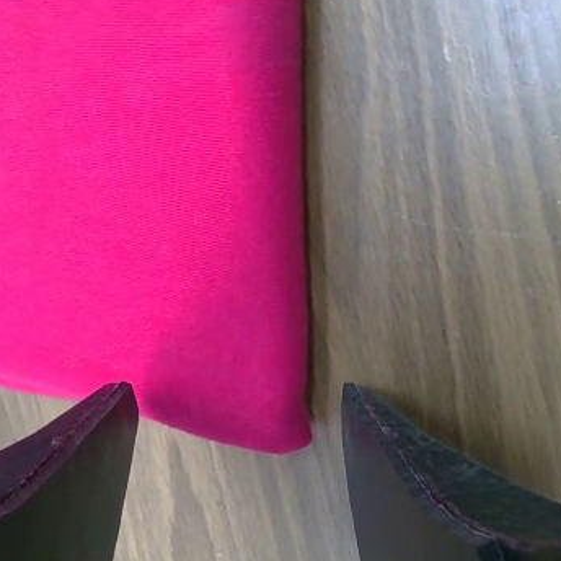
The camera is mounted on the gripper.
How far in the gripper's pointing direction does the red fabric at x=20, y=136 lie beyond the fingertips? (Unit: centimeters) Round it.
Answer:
Around 7 cm forward.
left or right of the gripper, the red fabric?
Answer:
Left, as far as I can tell.
